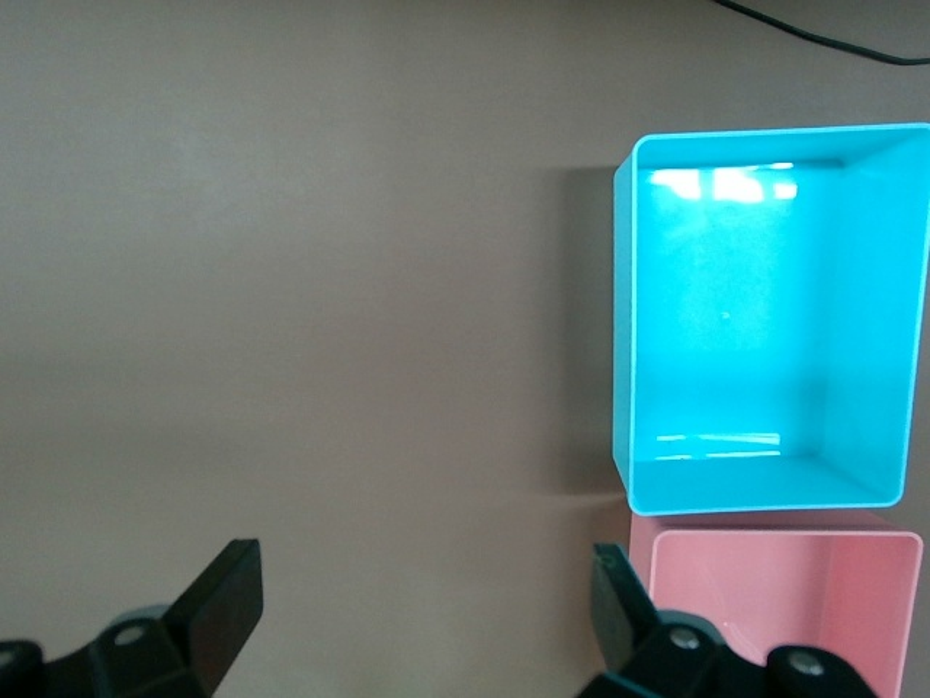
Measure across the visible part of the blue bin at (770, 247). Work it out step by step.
Actual span: about 31.7 cm
Edge pixels: (771, 131), (771, 509)
Apparent span = 509 - 131 = 378 px
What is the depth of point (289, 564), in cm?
61.1
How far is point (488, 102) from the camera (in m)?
0.522
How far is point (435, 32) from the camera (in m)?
0.511
